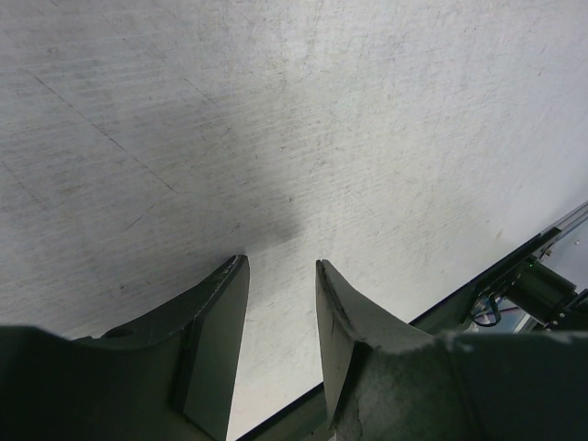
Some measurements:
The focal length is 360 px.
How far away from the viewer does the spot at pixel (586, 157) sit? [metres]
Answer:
0.386 metres.
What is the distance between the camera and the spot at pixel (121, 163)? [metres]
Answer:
Roughly 0.100 metres from the viewpoint.
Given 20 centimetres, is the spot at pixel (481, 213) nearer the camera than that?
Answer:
No.
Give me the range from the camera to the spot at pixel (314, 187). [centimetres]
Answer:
Depth: 15.4 centimetres.
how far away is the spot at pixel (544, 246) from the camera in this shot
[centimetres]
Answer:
Its depth is about 47.7 centimetres.
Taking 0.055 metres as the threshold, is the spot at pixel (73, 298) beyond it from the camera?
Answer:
Yes.
